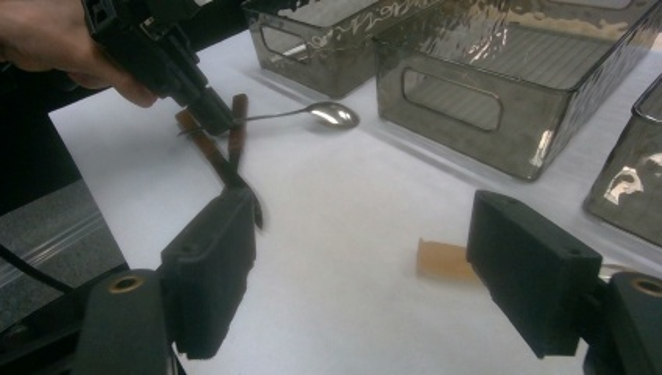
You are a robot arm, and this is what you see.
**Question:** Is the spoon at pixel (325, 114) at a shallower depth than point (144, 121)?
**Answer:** Yes

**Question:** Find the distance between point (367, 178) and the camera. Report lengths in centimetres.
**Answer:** Around 27.3 cm

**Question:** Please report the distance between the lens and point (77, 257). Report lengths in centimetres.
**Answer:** Around 111.0 cm

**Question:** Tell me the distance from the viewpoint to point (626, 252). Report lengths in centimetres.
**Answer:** Around 20.1 cm

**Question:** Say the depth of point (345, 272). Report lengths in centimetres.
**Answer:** Around 21.7 cm

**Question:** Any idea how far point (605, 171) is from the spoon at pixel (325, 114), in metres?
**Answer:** Around 0.220 m

